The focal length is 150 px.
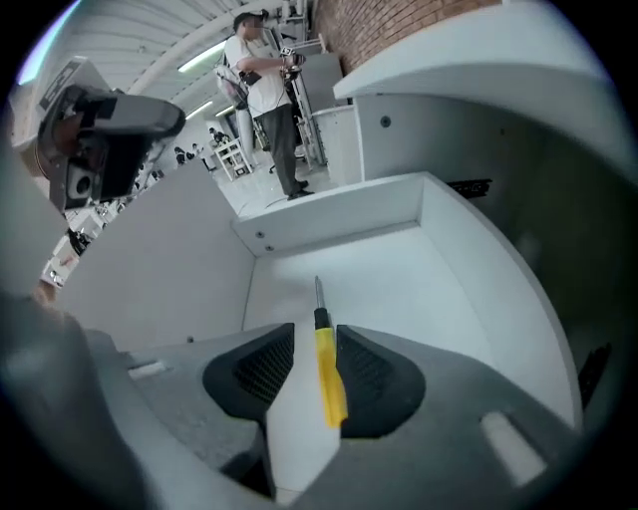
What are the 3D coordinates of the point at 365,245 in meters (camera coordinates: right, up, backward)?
(0.072, 0.012, -0.219)

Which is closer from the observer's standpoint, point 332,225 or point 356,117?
point 356,117

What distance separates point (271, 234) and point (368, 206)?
0.150m

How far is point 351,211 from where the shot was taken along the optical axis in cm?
20.8

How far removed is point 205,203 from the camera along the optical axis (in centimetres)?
16.5

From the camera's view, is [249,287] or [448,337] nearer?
[448,337]

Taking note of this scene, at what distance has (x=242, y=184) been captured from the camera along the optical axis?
2.464 m

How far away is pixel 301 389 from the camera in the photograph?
0.128 meters

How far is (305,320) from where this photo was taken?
6.92 inches

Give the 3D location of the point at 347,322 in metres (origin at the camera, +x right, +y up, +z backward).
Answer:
(0.035, -0.079, -0.163)

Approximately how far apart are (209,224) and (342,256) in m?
0.185

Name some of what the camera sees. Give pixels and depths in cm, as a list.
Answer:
- yellow-handled screwdriver (328, 379): 11.8 cm
- open drawer (428, 290): 15.8 cm

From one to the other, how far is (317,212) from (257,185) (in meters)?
2.434

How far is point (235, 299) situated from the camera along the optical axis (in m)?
0.191

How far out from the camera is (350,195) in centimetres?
19.0

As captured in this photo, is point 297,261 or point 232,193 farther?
point 232,193

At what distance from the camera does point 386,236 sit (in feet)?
0.720

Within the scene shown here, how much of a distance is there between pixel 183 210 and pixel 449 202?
0.982 ft
